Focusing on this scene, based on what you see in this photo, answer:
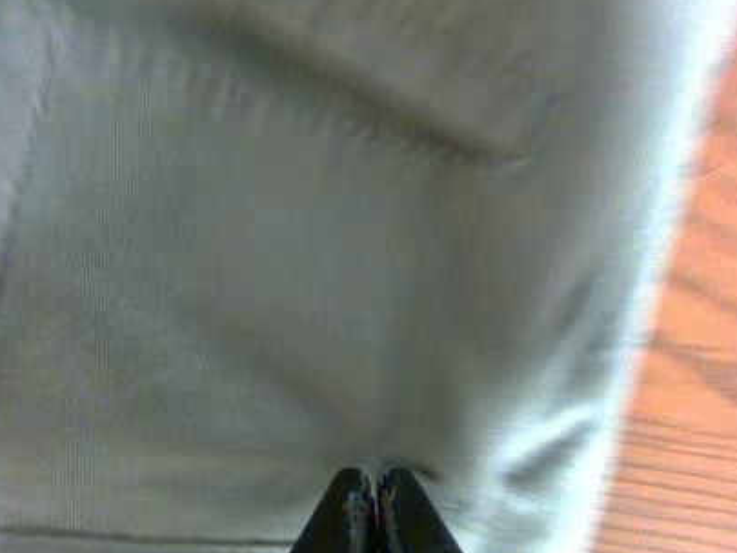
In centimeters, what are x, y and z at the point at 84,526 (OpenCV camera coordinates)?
(-5.2, 4.6, 10.8)

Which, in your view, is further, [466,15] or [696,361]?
[696,361]

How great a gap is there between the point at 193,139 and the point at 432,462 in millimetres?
81

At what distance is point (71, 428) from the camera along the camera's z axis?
0.106m

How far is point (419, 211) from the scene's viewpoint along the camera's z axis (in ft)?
0.387

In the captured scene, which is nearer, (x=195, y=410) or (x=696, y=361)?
(x=195, y=410)

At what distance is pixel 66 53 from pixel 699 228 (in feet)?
0.429

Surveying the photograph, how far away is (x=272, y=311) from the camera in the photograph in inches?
4.42

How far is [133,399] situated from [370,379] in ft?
0.146

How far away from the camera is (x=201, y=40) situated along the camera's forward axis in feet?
0.338

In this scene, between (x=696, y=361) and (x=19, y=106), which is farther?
(x=696, y=361)

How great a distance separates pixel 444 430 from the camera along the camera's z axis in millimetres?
125

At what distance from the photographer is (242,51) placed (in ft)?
0.345

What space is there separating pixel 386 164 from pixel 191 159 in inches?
1.42

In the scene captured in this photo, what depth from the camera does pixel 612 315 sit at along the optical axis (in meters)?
0.130

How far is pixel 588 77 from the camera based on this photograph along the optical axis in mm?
123

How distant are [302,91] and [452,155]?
0.031 m

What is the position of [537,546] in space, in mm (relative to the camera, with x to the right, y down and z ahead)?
(39, 62, 133)

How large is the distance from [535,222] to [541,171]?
1.1 cm

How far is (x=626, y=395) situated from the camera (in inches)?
5.22

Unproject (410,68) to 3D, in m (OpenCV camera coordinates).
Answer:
(0.008, -0.039, 0.112)
